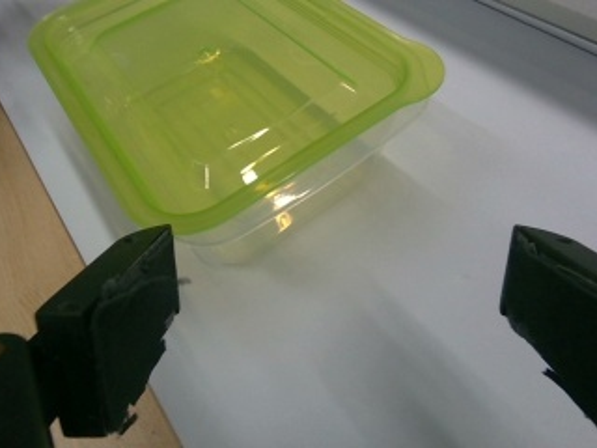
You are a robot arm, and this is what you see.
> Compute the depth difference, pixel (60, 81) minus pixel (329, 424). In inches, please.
2 inches
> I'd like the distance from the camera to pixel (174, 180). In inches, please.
7 inches
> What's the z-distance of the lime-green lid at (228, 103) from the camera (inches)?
8 inches
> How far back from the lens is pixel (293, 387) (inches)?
5 inches
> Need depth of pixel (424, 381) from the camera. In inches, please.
5 inches
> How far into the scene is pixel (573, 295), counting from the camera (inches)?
3 inches
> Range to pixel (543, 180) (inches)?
6 inches
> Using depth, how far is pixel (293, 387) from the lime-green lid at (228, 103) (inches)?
5 inches
